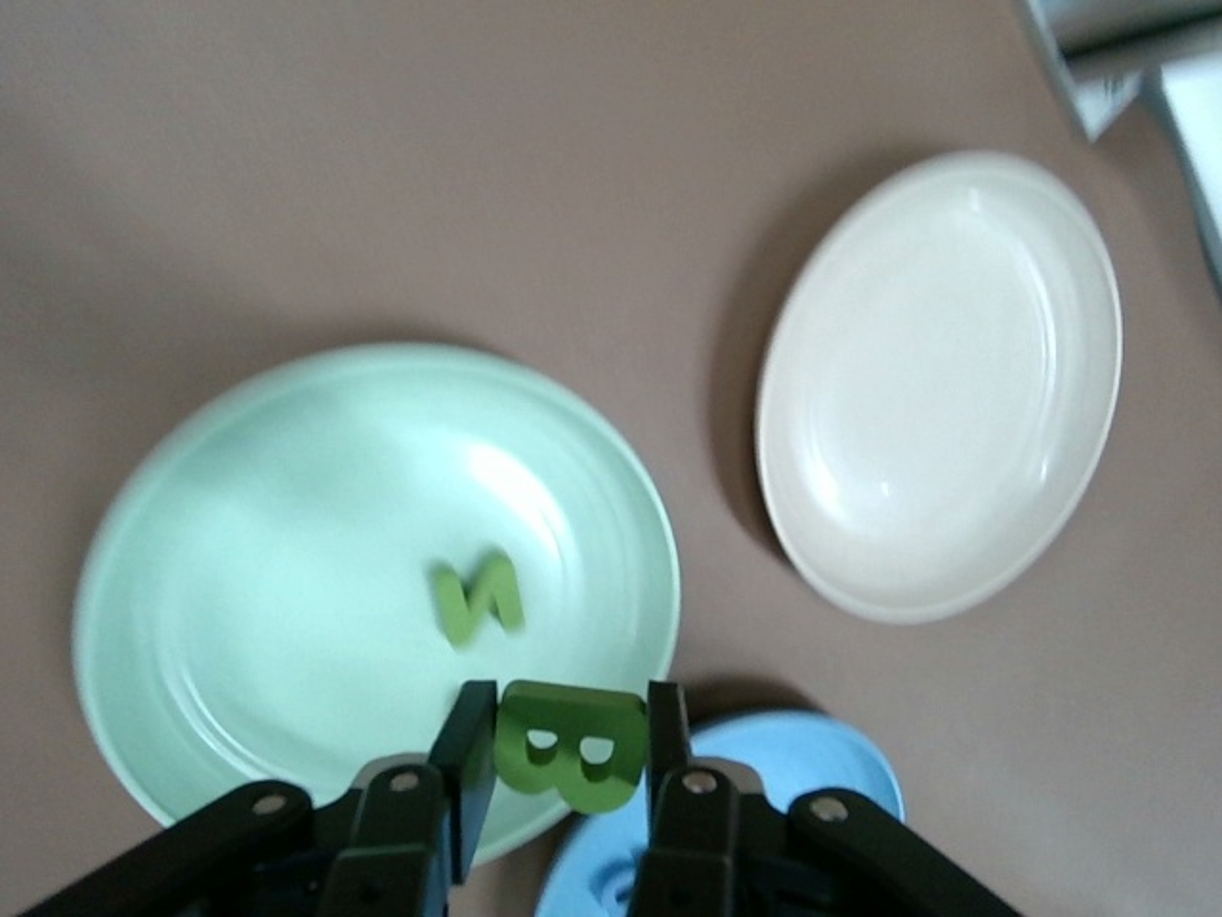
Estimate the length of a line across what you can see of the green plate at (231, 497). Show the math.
Physical span: about 18.6 cm
Edges: (73, 663), (641, 468)
Span in the image = sqrt((641 - 73)^2 + (663 - 468)^2) = 601 px
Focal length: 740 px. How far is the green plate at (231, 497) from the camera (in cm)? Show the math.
Distance from the camera = focal length * physical span / span in the image = 740 * 18.6 / 601 = 22.9 cm
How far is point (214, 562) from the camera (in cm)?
24.3
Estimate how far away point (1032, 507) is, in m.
0.37
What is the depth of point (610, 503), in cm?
28.4
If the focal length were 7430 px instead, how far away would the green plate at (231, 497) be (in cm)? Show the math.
Distance from the camera = focal length * physical span / span in the image = 7430 * 18.6 / 601 = 229.9 cm
